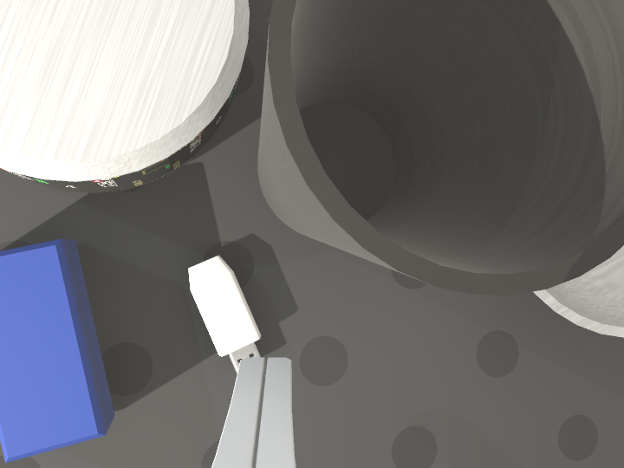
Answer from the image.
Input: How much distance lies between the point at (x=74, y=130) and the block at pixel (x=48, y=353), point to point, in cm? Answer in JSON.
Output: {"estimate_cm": 5.5}
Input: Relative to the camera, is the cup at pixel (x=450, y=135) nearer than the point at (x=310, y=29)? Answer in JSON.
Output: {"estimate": false}
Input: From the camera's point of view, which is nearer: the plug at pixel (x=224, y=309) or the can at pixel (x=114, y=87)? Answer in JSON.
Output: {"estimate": "can"}
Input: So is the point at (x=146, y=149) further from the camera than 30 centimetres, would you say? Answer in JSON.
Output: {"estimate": false}
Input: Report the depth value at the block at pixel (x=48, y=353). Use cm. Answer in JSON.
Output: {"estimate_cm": 14.2}
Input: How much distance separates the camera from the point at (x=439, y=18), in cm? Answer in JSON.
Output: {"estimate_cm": 12.3}
